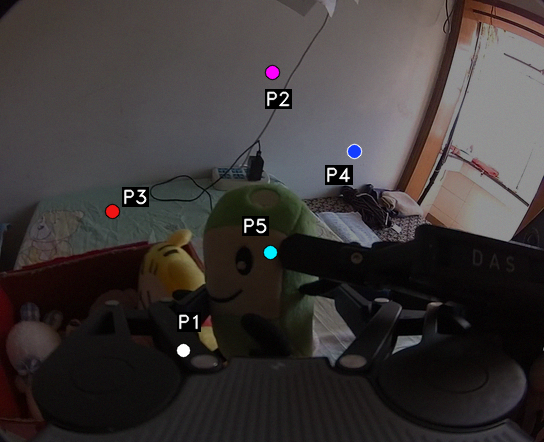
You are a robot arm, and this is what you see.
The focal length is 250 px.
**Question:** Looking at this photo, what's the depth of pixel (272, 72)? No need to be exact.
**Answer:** 652 millimetres

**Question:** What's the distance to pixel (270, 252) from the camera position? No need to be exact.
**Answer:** 113 millimetres

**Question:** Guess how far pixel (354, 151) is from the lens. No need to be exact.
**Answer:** 1045 millimetres

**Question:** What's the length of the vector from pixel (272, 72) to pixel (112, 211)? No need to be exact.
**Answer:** 583 millimetres

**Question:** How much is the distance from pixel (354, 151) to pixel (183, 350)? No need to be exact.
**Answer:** 1104 millimetres

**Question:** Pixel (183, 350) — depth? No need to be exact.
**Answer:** 62 millimetres

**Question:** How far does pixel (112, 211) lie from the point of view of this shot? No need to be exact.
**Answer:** 514 millimetres

